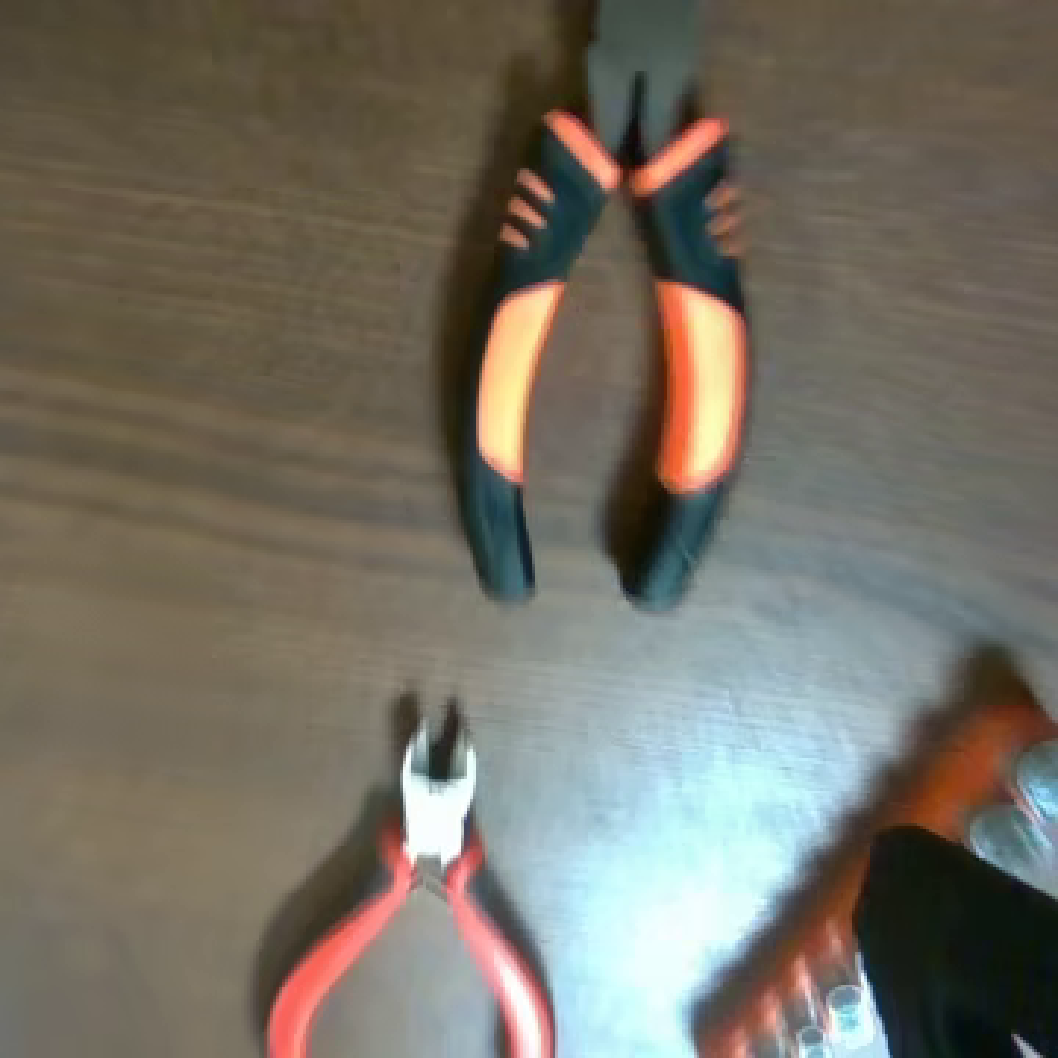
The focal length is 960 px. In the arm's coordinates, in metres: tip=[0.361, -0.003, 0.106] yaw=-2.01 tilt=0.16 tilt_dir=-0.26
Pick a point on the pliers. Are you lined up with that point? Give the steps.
Pliers: at (639, 63)
Where the gripper would land: (409, 545)
Offset right in the image ≈ 0.039 m
Offset up in the image ≈ 0.093 m
Image right, in the arm's axes = (cos(yaw), sin(yaw)) = (cos(-2.01), sin(-2.01)) = (-0.425, -0.905)
Image up, in the arm's axes = (-sin(yaw), cos(yaw)) = (0.905, -0.425)
Move = offset right * image right + offset up * image up = 0.039 * (-0.425, -0.905) + 0.093 * (0.905, -0.425) = (0.068, -0.075) m
Target = tip + move = (0.361, -0.003) + (0.068, -0.075) = (0.429, -0.078) m
Distance to move = sqrt(0.068^2 + (-0.075)^2) = 0.101 m
Lined up (within 0.02 m)? 0.101 >= 0.02, so no
